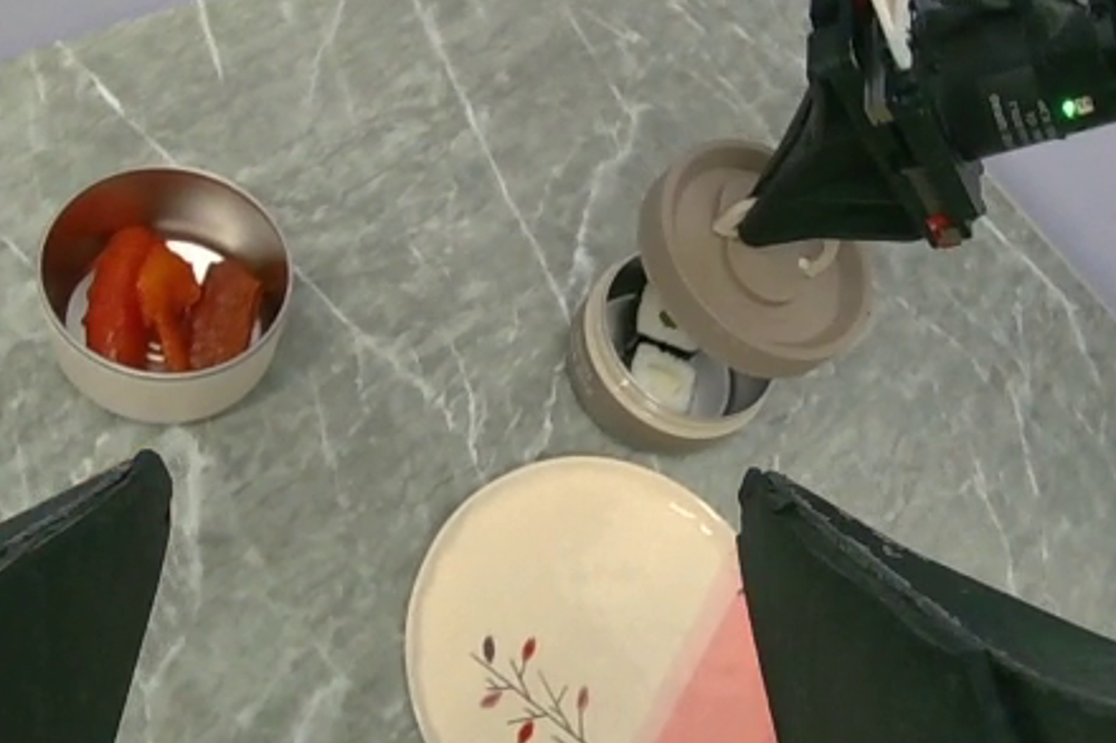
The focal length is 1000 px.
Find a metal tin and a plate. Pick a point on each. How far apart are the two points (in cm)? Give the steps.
Metal tin: at (199, 211), depth ≈ 50.8 cm
Plate: at (582, 665), depth ≈ 50.2 cm
Difference in the image plane ≈ 30.3 cm
Depth difference = 50.8 - 50.2 = 0.6 cm
Total distance = √(difference in the image plane² + depth difference²) = √(30.3² + 0.6²) = 30.3 cm
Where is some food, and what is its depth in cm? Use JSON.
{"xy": [148, 297], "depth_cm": 48.2}
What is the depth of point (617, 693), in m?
0.502
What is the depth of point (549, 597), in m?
0.513
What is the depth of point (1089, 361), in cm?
72.5
